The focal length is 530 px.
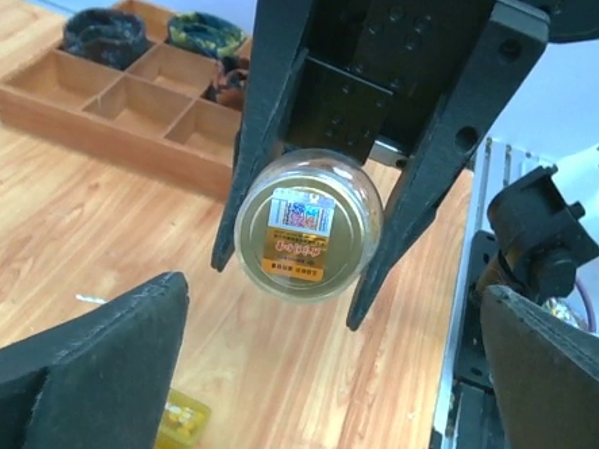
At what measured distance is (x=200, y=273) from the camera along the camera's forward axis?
48.1 centimetres

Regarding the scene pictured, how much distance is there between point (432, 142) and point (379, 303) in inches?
12.87

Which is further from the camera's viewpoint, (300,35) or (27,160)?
(27,160)

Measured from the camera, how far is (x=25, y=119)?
550 millimetres

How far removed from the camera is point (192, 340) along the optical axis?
433 millimetres

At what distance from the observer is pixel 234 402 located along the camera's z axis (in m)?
0.403

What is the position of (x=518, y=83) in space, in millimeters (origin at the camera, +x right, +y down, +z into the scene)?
(75, -48, 176)

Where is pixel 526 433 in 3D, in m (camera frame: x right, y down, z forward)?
(0.049, 0.045, 0.109)

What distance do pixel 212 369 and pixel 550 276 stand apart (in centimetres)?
27.8

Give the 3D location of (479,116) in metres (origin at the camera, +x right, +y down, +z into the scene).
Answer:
(0.064, -0.038, 0.183)

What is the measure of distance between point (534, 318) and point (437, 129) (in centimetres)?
9.4

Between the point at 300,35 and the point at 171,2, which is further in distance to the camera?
the point at 171,2

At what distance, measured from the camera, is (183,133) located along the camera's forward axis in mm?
574

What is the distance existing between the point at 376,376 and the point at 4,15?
2.166 ft

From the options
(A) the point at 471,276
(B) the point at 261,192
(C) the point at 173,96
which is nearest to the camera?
(B) the point at 261,192

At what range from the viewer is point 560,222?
1.295 feet

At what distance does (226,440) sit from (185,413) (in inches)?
1.56

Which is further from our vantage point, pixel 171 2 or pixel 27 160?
pixel 171 2

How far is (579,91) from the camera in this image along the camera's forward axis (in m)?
0.669

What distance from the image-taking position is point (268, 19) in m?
0.186

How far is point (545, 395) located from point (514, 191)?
36.8cm

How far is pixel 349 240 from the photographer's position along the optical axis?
0.151 metres

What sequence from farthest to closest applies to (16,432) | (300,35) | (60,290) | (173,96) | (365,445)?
(173,96) > (60,290) > (365,445) > (300,35) > (16,432)
